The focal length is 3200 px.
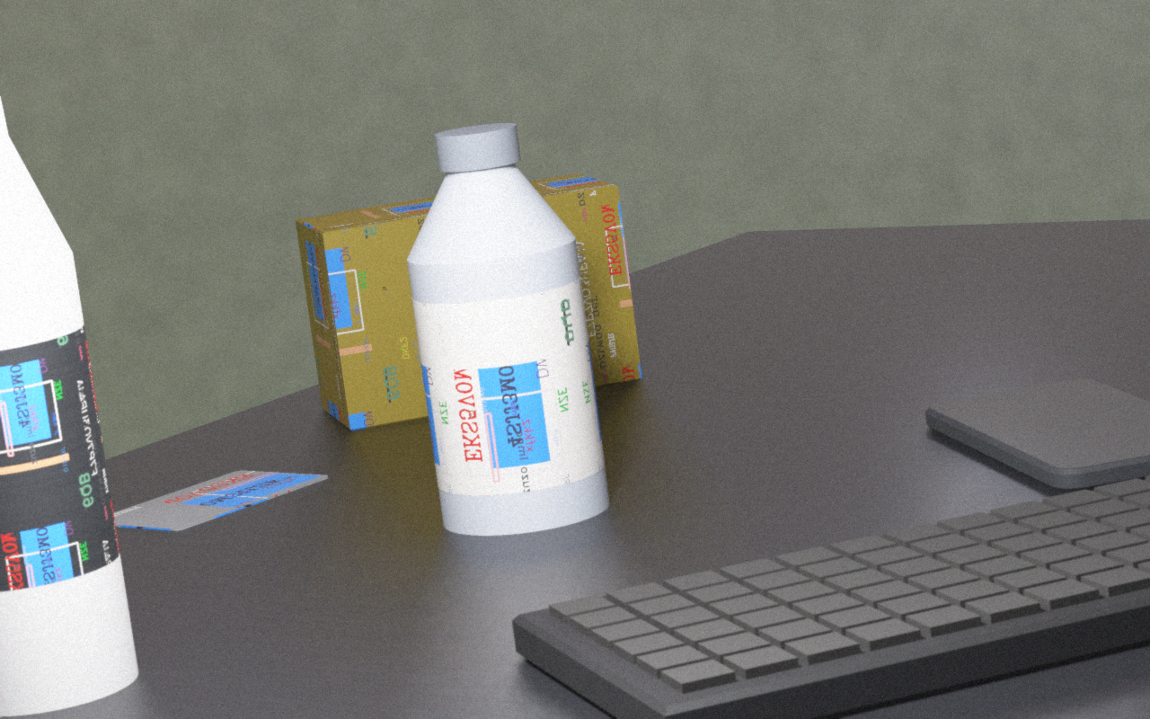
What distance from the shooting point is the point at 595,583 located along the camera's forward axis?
1.071m

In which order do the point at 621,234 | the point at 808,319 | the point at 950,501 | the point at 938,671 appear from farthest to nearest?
the point at 808,319 > the point at 621,234 > the point at 950,501 > the point at 938,671

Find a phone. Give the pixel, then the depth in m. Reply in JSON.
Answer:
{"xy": [1055, 431], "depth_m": 1.173}

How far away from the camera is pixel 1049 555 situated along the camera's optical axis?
0.964 metres

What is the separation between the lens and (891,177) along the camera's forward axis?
4293mm

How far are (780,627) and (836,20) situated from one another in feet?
11.141

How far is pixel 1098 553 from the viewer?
96.5 cm

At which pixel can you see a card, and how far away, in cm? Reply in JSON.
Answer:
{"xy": [211, 500], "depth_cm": 128.1}

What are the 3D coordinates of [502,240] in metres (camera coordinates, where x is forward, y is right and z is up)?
(1.143, -0.026, 0.043)

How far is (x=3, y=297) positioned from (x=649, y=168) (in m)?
3.392

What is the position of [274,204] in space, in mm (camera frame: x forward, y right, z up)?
(4457, -419, 216)

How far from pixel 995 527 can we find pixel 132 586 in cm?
32.8

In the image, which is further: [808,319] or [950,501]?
[808,319]

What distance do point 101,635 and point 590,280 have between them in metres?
0.449

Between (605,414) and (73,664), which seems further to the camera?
(605,414)

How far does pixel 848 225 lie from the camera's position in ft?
14.160

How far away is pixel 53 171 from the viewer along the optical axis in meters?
4.506

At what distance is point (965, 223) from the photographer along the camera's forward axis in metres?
4.287

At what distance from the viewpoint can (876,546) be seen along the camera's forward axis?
1.002 metres
